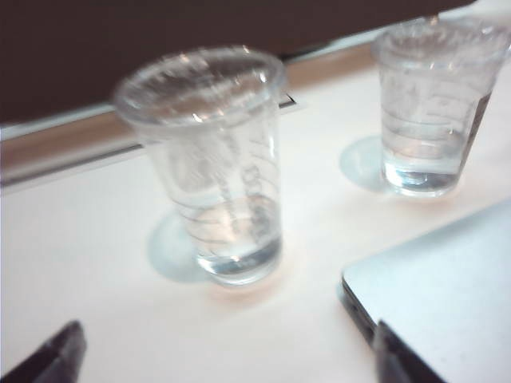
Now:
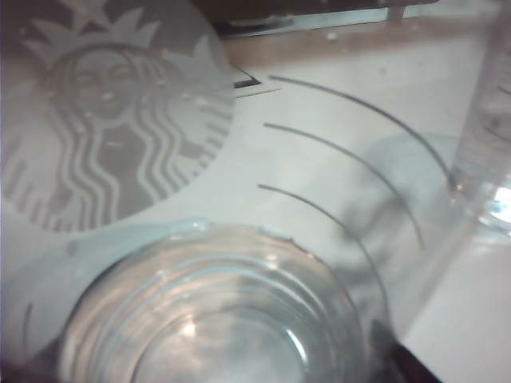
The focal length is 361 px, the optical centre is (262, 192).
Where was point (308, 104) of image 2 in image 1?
[322, 117]
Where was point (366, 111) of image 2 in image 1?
[359, 119]
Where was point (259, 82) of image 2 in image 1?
[295, 103]
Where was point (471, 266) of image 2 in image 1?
[369, 207]
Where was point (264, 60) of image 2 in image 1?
[304, 83]
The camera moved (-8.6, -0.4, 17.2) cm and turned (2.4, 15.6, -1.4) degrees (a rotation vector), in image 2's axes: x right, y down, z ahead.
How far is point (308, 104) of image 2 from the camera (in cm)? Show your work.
In image 1: (322, 117)
Lens distortion: small
Corrected for the turn = (322, 117) rotated by (-2.4, -15.6, 1.4) degrees = (225, 134)
Parallax in x = 225 - 308 = -83 px
Pixels from centre = 225 - 262 = -37 px
Depth = (focal length * move right - pixels from centre * move ahead) / parallax = (361 * (-8.6) - (-37) * 17.2) / (-83) = (-3104.6 - (-636.4)) / (-83) = -2468.2 / (-83) = 29.7 cm
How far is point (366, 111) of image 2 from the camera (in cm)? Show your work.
In image 1: (359, 119)
Lens distortion: small
Corrected for the turn = (359, 119) rotated by (-2.4, -15.6, 1.4) degrees = (260, 138)
Parallax in x = 260 - 366 = -106 px
Pixels from centre = 260 - 262 = -2 px
Depth = (focal length * move right - pixels from centre * move ahead) / parallax = (361 * (-8.6) - (-2) * 17.2) / (-106) = (-3104.6 - (-34.4)) / (-106) = -3070.2 / (-106) = 29.0 cm
